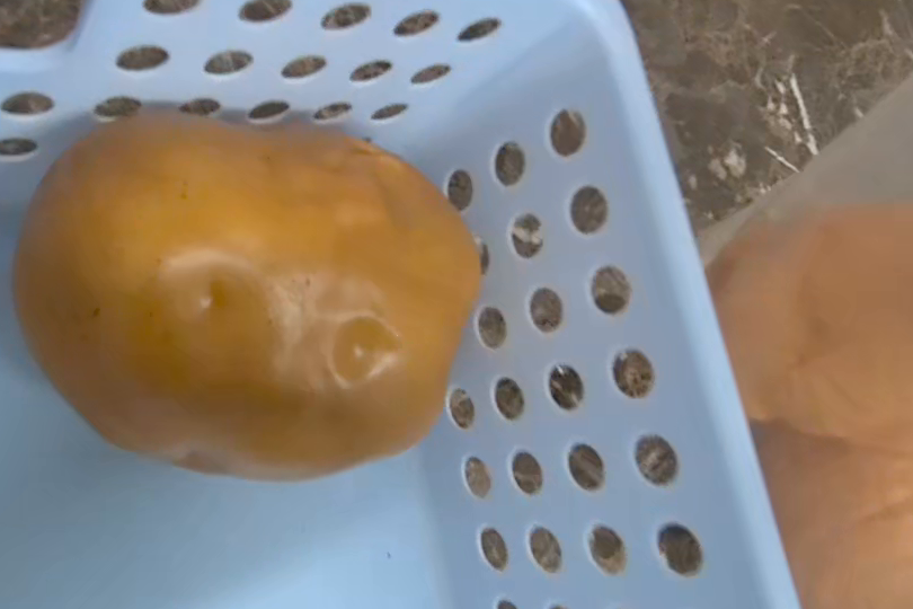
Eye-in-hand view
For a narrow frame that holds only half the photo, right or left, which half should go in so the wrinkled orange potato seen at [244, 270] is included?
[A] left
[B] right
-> [A] left
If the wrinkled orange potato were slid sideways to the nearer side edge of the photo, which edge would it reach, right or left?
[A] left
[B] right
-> [A] left
